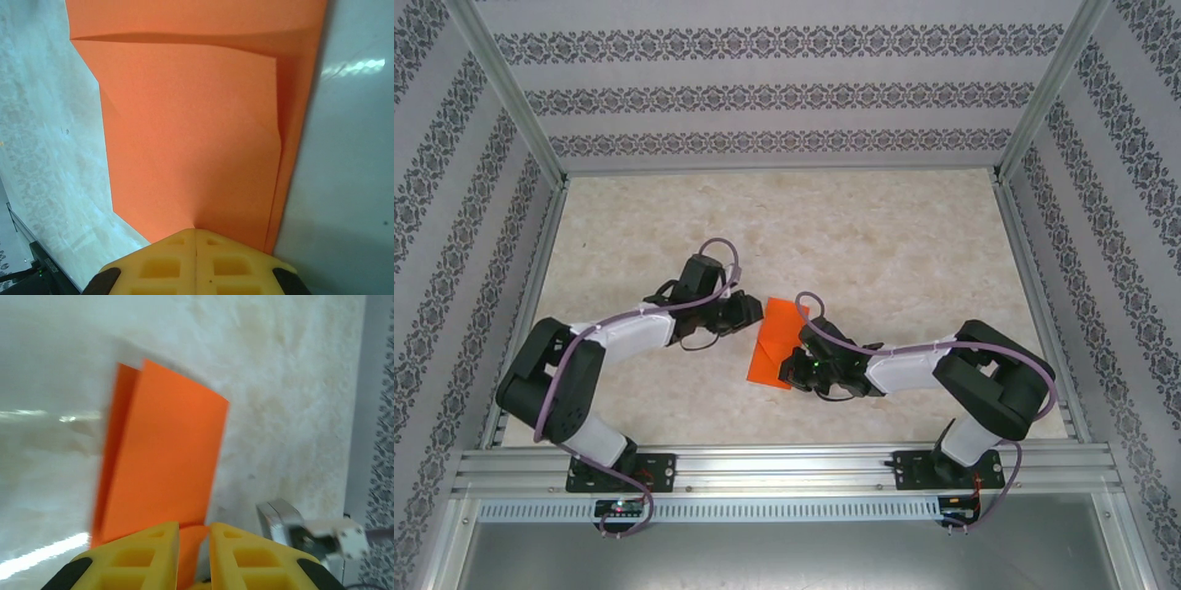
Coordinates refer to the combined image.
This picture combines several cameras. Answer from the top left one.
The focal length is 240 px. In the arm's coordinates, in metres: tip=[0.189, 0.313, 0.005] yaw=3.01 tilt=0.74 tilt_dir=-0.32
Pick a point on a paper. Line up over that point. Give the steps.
Paper: pixel (192, 136)
Where the gripper would land: (199, 241)
Offset right in the image ≈ 0.002 m
Offset up in the image ≈ 0.044 m
Image right, in the arm's axes = (cos(yaw), sin(yaw)) = (cos(3.01), sin(3.01)) = (-0.991, 0.131)
Image up, in the arm's axes = (-sin(yaw), cos(yaw)) = (-0.131, -0.991)
Move = offset right × image right + offset up × image up = 0.002 × (-0.991, 0.131) + 0.044 × (-0.131, -0.991) = (-0.008, -0.043) m
New position = tip + move = (0.189, 0.313) + (-0.008, -0.043) = (0.181, 0.270) m
Distance to move = √((-0.008)² + (-0.043)²) = 0.044 m
Lined up already (within 0.02 m)? 0.044 ≥ 0.02, so no
